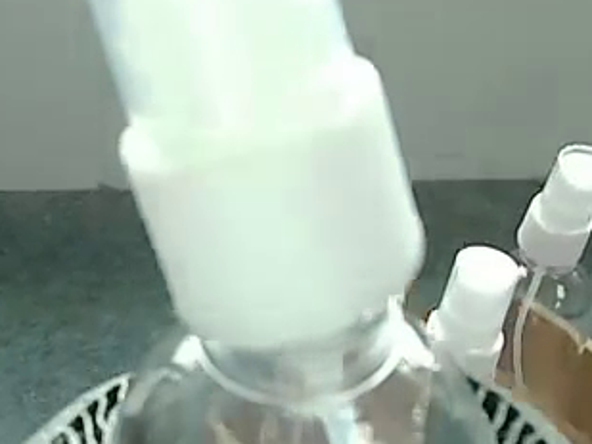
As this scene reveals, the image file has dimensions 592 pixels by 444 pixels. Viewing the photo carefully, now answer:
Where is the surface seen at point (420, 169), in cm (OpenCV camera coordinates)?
(8.0, -3.4, 55.2)

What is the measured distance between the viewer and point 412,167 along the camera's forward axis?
0.55m

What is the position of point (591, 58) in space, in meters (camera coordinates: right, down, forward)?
(0.179, -0.099, 0.522)

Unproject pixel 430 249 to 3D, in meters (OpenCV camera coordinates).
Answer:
(0.077, 0.016, 0.492)

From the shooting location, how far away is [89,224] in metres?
0.49

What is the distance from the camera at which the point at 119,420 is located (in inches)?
4.24

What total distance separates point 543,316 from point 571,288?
0.01 metres

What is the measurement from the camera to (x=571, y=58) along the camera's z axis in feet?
1.71

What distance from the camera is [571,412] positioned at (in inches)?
14.94

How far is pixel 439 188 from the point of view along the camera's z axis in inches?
21.63

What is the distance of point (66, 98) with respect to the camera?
494 millimetres

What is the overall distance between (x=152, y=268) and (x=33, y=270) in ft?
0.20

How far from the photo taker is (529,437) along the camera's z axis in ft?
0.34

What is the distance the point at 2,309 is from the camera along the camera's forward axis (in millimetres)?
429

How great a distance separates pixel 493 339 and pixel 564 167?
2.87 inches

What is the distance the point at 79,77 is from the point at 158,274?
0.404 feet

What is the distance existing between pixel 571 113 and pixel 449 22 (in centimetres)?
10.8

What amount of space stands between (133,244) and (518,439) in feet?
1.30
